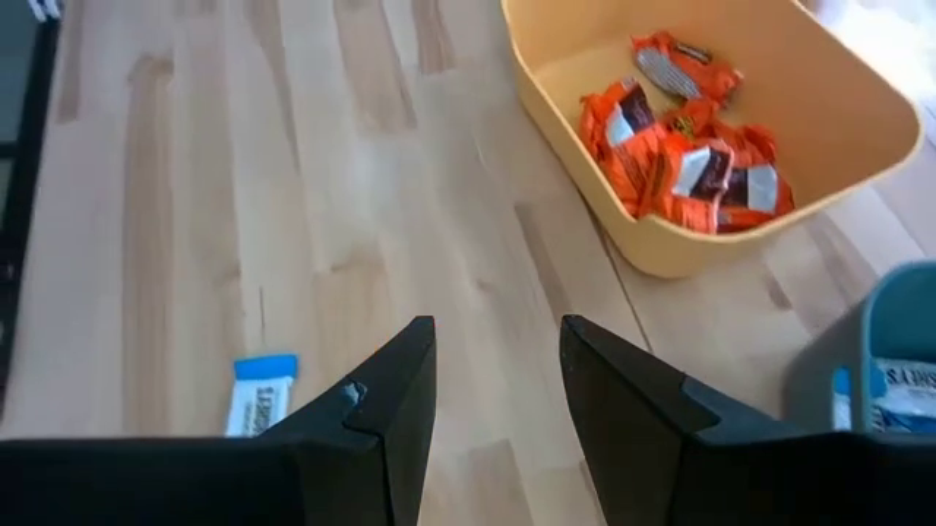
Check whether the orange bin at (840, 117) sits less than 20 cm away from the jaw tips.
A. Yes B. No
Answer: B
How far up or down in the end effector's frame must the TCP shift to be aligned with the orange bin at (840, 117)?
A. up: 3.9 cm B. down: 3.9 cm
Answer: A
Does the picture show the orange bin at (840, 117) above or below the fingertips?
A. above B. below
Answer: A
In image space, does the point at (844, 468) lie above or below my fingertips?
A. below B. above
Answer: A
